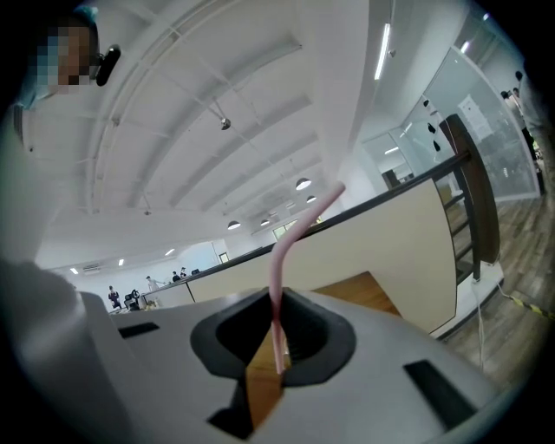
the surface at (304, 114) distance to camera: 280 cm
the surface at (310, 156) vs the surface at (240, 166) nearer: the surface at (240, 166)
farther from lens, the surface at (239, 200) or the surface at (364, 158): the surface at (239, 200)
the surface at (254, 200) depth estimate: 553 cm
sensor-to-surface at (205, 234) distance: 481 cm
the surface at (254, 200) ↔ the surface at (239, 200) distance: 64 cm
